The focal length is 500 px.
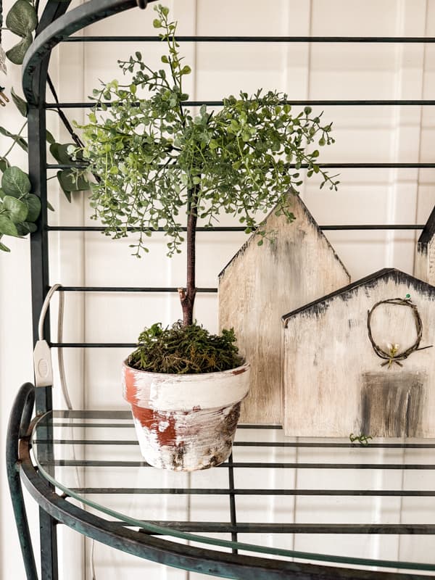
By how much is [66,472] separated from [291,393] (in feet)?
1.13

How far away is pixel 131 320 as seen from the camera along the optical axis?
0.93 meters

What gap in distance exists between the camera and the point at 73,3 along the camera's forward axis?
862 millimetres

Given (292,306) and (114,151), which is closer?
(114,151)

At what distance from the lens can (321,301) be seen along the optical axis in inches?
29.6

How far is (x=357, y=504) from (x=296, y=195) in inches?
17.8

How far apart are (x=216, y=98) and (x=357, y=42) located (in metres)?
0.25

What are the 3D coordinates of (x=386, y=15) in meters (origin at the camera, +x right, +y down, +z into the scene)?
(0.30, -0.48, 0.86)

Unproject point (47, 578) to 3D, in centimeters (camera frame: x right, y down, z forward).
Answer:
(-27, 46, 79)

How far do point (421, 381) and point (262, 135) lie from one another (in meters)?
0.44

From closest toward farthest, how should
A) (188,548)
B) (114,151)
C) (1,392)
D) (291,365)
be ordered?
(188,548)
(114,151)
(291,365)
(1,392)

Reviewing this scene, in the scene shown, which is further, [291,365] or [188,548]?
[291,365]

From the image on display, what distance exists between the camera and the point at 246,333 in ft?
2.66

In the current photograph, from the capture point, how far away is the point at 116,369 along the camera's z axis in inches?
36.7

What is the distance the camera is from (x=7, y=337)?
0.92 meters

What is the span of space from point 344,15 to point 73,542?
1091 mm

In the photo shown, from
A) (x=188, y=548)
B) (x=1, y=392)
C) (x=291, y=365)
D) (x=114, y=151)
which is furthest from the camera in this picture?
(x=1, y=392)

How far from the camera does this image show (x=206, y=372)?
65cm

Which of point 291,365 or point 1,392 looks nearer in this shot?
point 291,365

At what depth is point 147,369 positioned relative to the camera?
2.13 ft

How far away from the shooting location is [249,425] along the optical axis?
0.82m

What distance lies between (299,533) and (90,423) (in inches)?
16.3

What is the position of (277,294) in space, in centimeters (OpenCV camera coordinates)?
(10, 1, 81)
